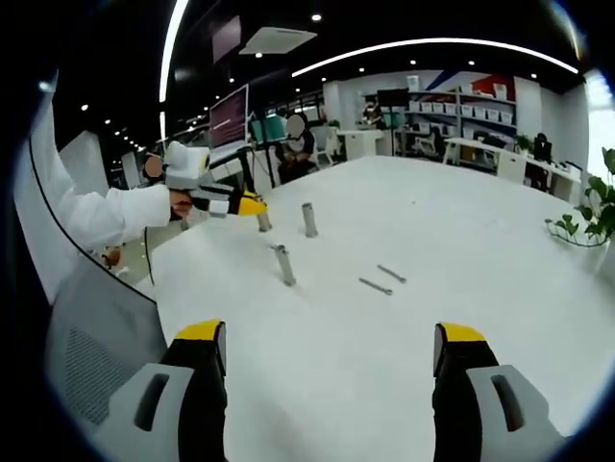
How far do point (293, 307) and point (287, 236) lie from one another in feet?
0.621

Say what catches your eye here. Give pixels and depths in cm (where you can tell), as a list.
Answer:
- green leafy plant (605, 219)
- white tabletop (461, 242): 31.9 cm

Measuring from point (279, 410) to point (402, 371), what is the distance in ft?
0.411

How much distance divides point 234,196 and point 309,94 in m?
6.147

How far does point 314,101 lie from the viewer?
16.422 feet

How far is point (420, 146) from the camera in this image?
379.4 centimetres

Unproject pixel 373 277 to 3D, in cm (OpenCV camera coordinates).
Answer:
(7.7, 5.9, 28.4)

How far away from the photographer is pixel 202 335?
0.086m

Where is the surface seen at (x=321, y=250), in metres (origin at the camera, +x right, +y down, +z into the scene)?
(0.003, 0.025, 0.358)

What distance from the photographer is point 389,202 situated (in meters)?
0.501

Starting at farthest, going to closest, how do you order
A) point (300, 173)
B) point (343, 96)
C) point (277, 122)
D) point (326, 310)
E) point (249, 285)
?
point (343, 96) → point (300, 173) → point (277, 122) → point (249, 285) → point (326, 310)

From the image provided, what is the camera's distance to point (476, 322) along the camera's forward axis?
180 mm

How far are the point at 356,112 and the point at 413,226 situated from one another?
19.480 feet

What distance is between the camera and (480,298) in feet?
0.677

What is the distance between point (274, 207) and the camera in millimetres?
569

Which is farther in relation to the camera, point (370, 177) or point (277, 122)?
point (277, 122)

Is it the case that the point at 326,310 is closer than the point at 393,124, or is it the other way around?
the point at 326,310

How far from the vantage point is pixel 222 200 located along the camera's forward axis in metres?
0.293
